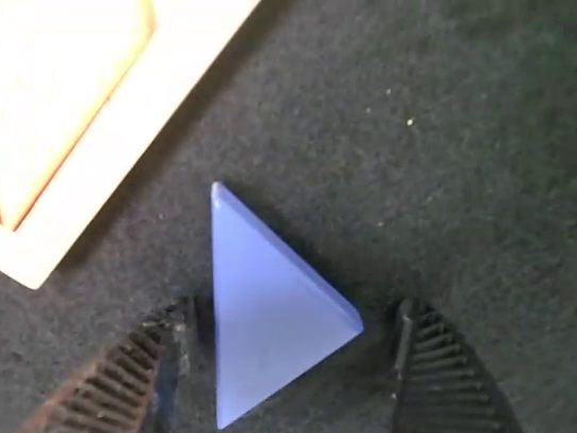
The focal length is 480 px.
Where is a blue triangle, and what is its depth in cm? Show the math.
Position in the image: (282, 318)
Opposite edges: (215, 306), (347, 302)
Span in the image = √((347 - 215)² + (306 - 302)²) = 132 px
True span ≈ 3.1 cm
Depth = focal length × true span / span in the image = 480 × 3.1 / 132 = 11.3 cm
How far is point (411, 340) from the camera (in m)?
0.104
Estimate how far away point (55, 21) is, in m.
0.081
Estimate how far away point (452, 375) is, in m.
0.095
